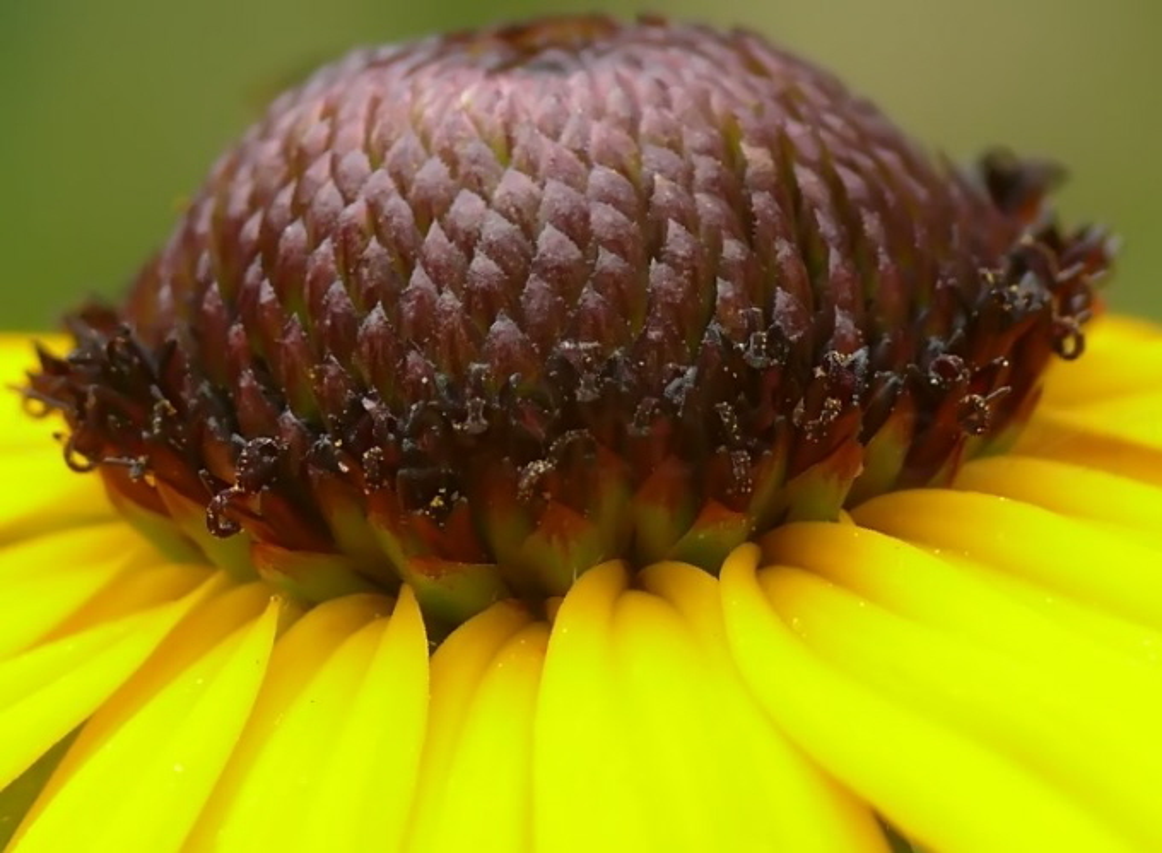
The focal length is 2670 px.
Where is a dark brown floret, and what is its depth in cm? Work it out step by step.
Location: (568, 317)
Edge pixels: (38, 376), (1106, 257)
Apparent span = sqrt((1106 - 38)^2 + (376 - 257)^2) = 1075 px
Physical span: about 1.8 cm
Depth = focal length * physical span / apparent span = 2670 * 1.8 / 1075 = 4.5 cm
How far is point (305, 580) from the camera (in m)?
0.044
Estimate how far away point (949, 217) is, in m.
0.048
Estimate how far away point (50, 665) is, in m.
0.043
